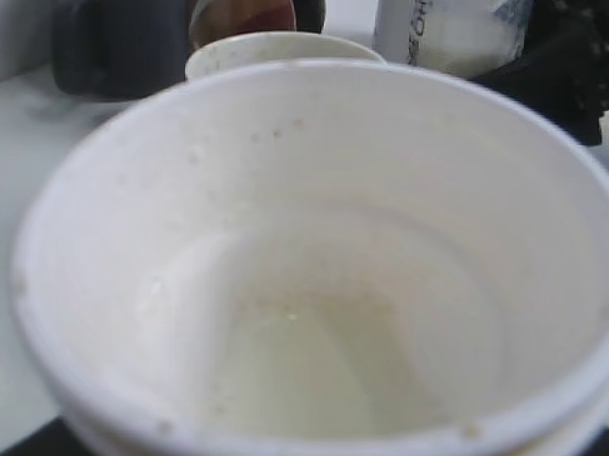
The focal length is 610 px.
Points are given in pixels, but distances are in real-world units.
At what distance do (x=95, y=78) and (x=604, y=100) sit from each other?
27.9cm

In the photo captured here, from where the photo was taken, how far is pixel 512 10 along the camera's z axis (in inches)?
10.74

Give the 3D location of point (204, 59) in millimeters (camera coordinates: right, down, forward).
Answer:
(-39, -66, 238)

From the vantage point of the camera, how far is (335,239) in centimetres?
12.0

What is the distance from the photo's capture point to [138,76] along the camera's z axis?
0.378 metres

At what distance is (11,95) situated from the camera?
39.1cm

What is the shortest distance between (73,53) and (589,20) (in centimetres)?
27.0

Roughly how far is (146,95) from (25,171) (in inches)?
3.92

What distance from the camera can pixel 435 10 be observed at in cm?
28.6

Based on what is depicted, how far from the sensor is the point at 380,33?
45.2 cm

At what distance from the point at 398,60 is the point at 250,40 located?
0.211m

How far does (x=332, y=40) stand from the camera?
25.4 cm

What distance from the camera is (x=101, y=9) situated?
1.156 feet

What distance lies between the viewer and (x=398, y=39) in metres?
0.434

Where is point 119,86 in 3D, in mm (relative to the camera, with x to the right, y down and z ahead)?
(-115, -88, 380)

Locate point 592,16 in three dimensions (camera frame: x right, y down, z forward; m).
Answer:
(0.131, -0.096, 0.276)
